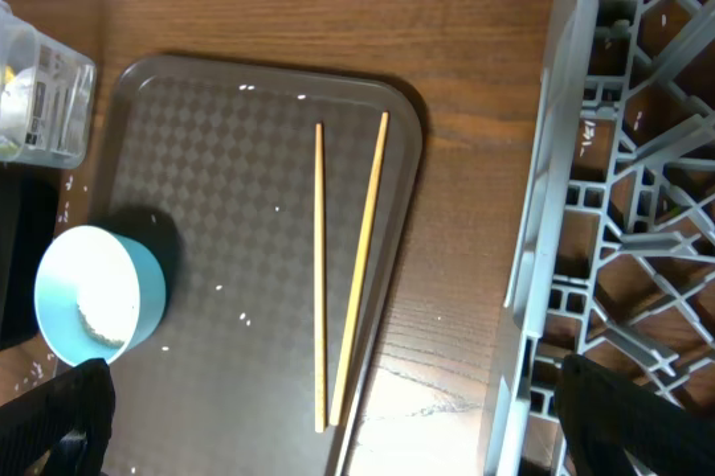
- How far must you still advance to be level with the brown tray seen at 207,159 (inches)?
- 11.8 inches.
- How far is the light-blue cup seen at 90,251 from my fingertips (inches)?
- 14.8 inches.
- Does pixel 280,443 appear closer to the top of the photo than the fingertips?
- No.
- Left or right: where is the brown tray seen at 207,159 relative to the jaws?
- Left.
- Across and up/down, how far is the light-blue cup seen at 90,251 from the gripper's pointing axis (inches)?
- 9.0 inches left; 4.2 inches down.
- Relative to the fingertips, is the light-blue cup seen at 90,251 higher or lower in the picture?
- Higher.
